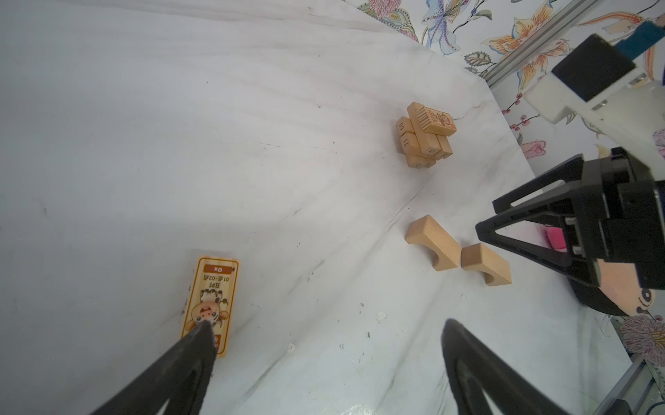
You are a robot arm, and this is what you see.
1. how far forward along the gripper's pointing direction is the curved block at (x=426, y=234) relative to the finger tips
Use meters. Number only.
0.159
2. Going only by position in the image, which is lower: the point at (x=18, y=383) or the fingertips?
the point at (x=18, y=383)
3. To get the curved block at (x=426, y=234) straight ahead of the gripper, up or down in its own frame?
down
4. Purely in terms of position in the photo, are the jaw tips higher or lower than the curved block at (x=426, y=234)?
lower
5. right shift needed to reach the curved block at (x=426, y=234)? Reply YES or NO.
YES
